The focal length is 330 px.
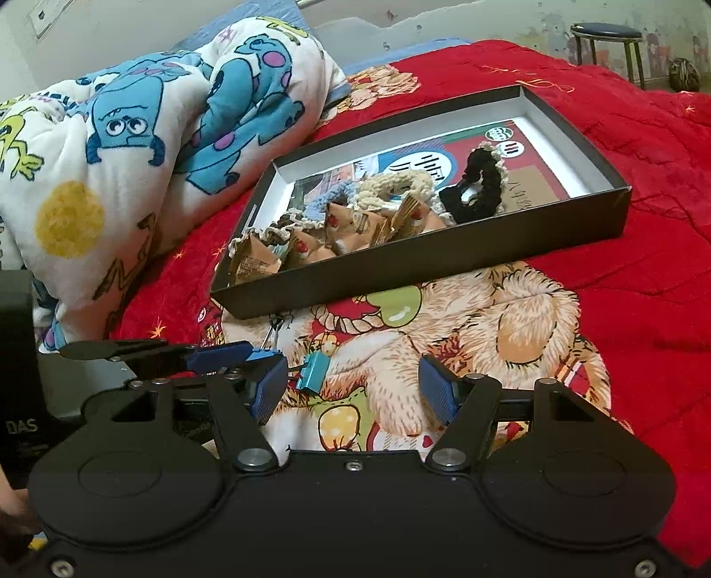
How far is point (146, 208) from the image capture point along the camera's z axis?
1.140 ft

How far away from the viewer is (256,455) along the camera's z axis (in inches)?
2.20

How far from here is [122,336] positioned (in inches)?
12.13

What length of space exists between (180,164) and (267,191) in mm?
188

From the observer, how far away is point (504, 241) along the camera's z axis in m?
0.189

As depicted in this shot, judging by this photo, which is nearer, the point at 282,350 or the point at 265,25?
the point at 282,350

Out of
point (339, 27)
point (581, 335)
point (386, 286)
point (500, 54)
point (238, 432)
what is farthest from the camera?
point (339, 27)

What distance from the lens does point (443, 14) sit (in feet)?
3.027

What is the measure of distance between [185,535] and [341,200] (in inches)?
11.83

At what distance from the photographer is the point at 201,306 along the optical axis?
31.1 centimetres

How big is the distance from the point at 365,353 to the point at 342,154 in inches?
10.22

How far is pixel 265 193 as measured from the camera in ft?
1.204

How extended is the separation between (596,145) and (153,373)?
1.361 ft

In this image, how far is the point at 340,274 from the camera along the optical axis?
0.224 meters

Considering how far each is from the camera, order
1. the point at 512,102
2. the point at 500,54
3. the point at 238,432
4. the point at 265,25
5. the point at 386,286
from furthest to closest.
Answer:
1. the point at 500,54
2. the point at 265,25
3. the point at 512,102
4. the point at 386,286
5. the point at 238,432

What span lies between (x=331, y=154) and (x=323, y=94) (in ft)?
0.763

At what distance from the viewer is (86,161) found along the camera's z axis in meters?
0.272

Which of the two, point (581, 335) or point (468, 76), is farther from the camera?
point (468, 76)

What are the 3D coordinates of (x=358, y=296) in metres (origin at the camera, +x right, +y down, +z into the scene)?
(0.004, 0.012, 0.235)

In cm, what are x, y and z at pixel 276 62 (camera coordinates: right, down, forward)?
(-11.4, -32.3, 40.9)

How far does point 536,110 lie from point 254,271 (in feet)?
1.047

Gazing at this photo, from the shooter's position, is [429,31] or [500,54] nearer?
[500,54]

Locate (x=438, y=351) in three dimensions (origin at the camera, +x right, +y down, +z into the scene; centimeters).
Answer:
(4.9, 4.2, 18.4)
